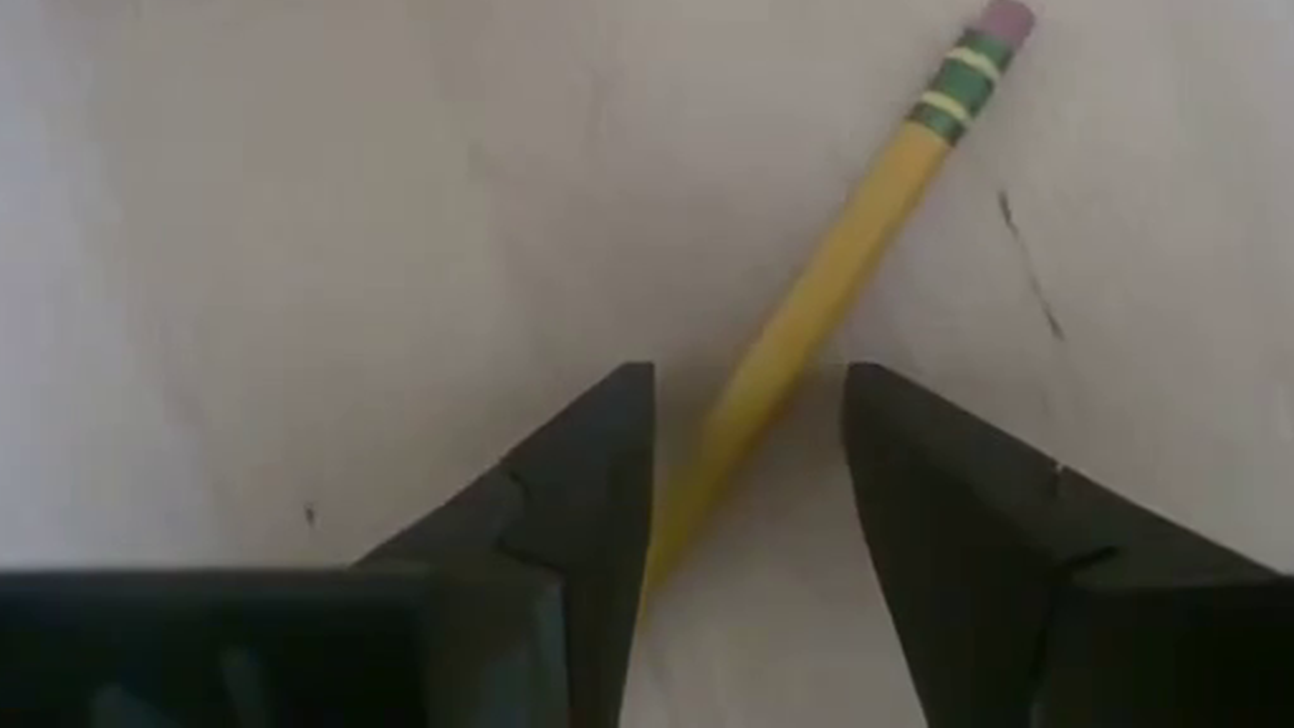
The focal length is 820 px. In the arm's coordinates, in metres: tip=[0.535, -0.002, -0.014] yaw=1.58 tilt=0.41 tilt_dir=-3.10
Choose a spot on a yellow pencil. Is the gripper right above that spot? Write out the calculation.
Yellow pencil: pixel (852, 251)
Going straight down, the gripper lands at: (765, 405)
Gap right in the image ≈ 0.008 m
Gap up in the image ≈ 0.019 m
Image right, in the arm's axes = (cos(yaw), sin(yaw)) = (cos(1.58), sin(1.58)) = (-0.009, 1.000)
Image up, in the arm's axes = (-sin(yaw), cos(yaw)) = (-1.000, -0.009)
Move = gap right · image right + gap up · image up = 0.008 · (-0.009, 1.000) + 0.019 · (-1.000, -0.009) = (-0.019, 0.008) m
Goal = tip + move = (0.535, -0.002) + (-0.019, 0.008) = (0.516, 0.006) m
Distance to move = √((-0.019)² + 0.008²) = 0.021 m
Lined up (within 0.02 m)? 0.021 ≥ 0.02, so no
